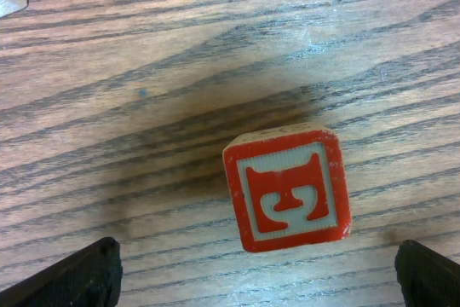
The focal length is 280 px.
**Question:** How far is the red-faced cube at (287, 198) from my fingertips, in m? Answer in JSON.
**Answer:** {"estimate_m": 0.033}

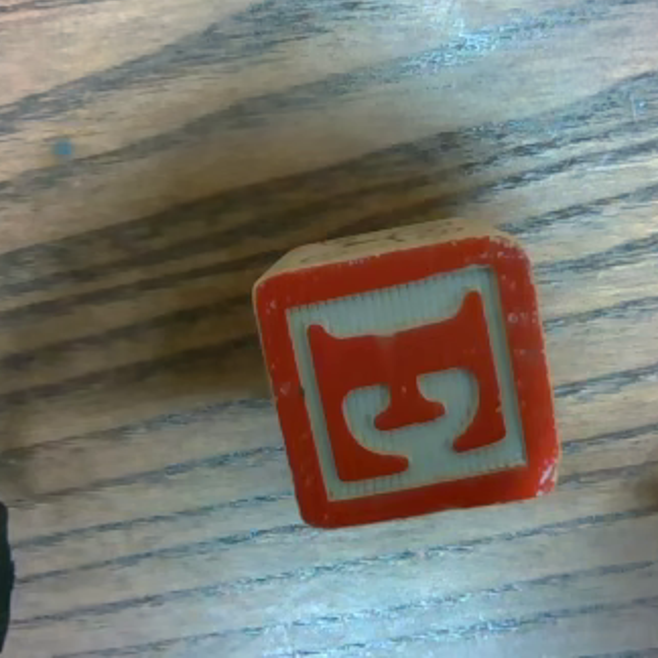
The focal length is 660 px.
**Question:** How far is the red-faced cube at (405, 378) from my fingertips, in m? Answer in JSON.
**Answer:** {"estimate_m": 0.035}

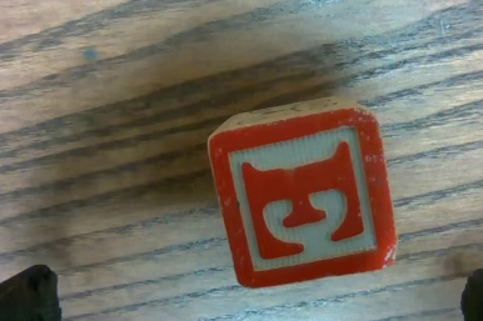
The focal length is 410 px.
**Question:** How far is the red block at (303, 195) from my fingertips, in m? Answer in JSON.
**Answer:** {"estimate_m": 0.035}

